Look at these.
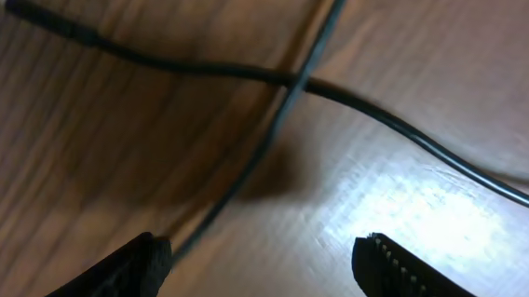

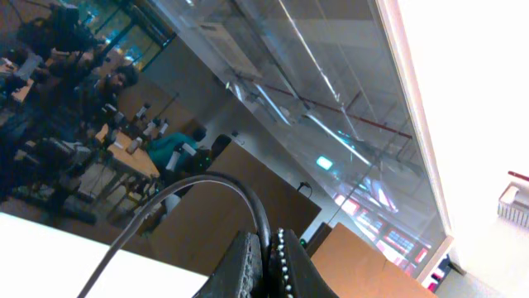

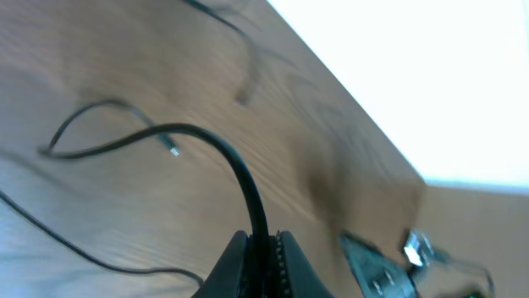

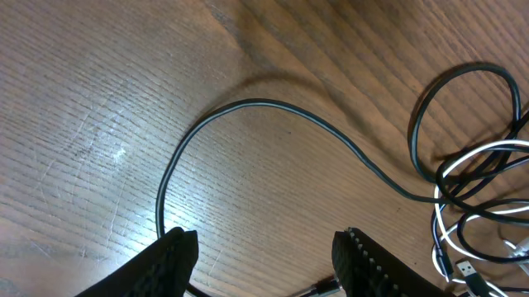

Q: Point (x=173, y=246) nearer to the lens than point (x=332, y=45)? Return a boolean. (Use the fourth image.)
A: True
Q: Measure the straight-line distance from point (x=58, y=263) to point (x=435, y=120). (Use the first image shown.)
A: Around 7.0 in.
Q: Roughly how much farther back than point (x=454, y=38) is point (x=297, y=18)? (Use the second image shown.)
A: Around 58.2 in.
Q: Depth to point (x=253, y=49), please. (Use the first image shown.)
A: Around 4.6 in.
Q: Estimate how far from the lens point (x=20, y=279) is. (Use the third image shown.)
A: Around 12.4 in.
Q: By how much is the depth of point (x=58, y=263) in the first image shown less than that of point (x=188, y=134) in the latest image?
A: 1.7 in.
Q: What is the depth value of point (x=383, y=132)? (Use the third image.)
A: Around 33.4 in.
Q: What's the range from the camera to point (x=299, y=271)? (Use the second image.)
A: Around 2.6 in.
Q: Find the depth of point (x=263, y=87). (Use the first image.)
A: Around 4.8 in.
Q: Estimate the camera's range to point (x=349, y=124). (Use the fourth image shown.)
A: Around 7.8 in.
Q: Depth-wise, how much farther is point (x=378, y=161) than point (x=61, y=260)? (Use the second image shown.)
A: Around 101.4 in.
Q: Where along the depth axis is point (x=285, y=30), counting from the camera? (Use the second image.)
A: Around 104.0 in.
